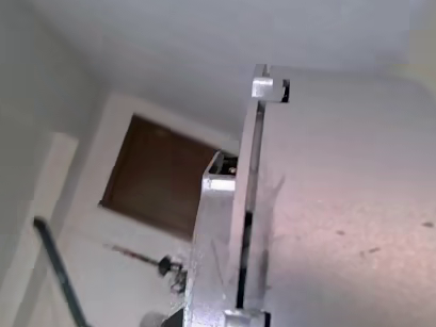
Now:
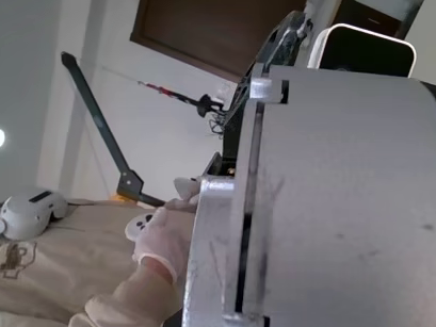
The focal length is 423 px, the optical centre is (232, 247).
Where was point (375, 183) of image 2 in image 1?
moved
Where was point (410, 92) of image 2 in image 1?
on the gripper
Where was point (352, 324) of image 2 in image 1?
moved
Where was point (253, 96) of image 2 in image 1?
on the gripper
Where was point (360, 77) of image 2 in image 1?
on the gripper
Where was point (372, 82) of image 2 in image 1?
on the gripper
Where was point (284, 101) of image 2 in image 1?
on the gripper
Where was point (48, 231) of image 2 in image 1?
out of view
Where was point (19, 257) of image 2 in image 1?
out of view
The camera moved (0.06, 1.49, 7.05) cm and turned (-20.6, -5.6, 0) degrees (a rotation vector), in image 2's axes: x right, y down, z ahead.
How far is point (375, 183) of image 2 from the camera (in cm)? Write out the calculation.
In image 1: it moved, so can't triangulate
Depth ≈ 6.0 cm
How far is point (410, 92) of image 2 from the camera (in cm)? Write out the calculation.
In image 1: it moves with the camera, so can't triangulate
Depth ≈ 6.9 cm
